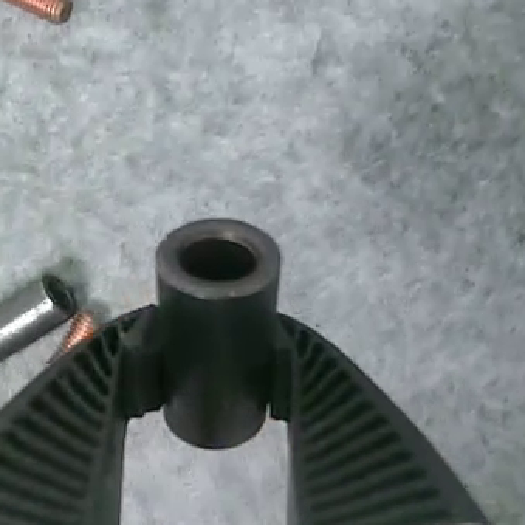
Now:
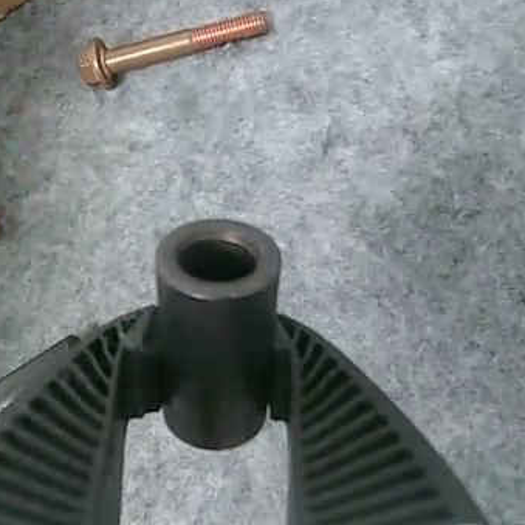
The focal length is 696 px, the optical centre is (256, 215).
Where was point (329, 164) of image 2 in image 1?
[319, 86]
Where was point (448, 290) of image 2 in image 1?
[444, 227]
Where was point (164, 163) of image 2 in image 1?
[134, 79]
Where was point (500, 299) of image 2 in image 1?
[498, 239]
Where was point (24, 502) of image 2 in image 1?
on the gripper
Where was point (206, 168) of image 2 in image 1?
[182, 86]
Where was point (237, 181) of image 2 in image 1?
[218, 103]
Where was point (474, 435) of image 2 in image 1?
[465, 373]
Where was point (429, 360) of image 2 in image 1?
[422, 300]
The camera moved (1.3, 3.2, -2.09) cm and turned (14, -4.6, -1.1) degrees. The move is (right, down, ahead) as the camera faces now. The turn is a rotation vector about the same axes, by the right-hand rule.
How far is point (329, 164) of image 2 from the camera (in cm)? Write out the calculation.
Match in image 1: (319, 86)
Lens distortion: small
Without the rotation = (319, 86) rotated by (-14, 4.6, 1.1) degrees = (376, 259)
Parallax in y = 259 - 164 = 95 px
Pixels from centre = 259 - 215 = 44 px
Depth = (focal length * move down - pixels from centre * move ahead) / parallax = (696 * 3.2 - 44 * (-2.09)) / 95 = (2227.2 - (-91.96)) / 95 = 2319.16 / 95 = 24.4 cm
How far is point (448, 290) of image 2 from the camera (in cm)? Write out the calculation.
Match in image 1: (444, 227)
Lens distortion: small
Without the rotation = (444, 227) rotated by (-14, 4.6, 1.1) degrees = (512, 409)
Parallax in y = 409 - 290 = 119 px
Pixels from centre = 409 - 215 = 194 px
Depth = (focal length * move down - pixels from centre * move ahead) / parallax = (696 * 3.2 - 194 * (-2.09)) / 119 = (2227.2 - (-405.46)) / 119 = 2632.66 / 119 = 22.1 cm
